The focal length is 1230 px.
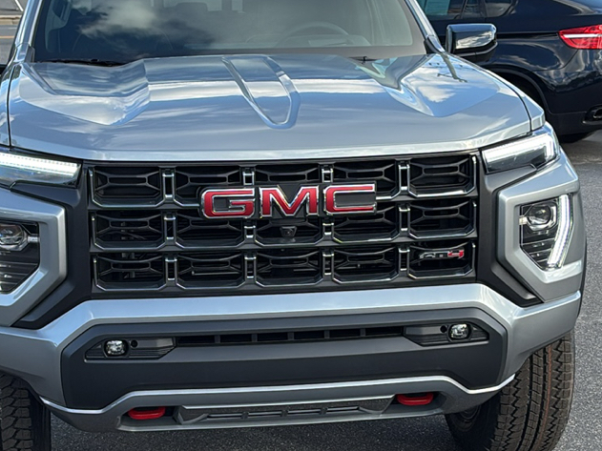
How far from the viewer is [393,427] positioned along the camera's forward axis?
15.0 ft

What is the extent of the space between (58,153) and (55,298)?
398 millimetres

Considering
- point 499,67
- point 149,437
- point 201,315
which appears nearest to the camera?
point 201,315

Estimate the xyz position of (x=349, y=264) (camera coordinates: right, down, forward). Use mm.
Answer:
(135, 109, 3418)

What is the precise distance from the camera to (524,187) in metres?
3.51

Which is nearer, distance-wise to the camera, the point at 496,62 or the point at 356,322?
the point at 356,322

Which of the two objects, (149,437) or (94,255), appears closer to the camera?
(94,255)

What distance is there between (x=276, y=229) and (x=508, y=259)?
0.66 meters

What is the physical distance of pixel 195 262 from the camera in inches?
132

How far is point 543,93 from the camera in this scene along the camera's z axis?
391 inches

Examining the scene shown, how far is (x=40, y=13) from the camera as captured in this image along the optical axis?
4.95 metres

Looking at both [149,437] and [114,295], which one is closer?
[114,295]

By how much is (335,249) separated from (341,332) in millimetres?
228

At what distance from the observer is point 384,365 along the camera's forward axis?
3.35 meters

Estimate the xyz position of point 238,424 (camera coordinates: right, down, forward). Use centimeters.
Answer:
(-17, 56, 342)

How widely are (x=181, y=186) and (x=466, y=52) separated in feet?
7.96

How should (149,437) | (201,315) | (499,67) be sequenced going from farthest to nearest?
1. (499,67)
2. (149,437)
3. (201,315)

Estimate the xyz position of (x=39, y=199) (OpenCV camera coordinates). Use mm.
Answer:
(-713, -70, 3320)

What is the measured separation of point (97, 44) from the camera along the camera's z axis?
477 cm

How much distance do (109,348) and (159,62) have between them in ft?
4.81

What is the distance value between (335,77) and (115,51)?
1.09 metres

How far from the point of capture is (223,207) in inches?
130

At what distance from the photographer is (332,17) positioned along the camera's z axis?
5.03 meters
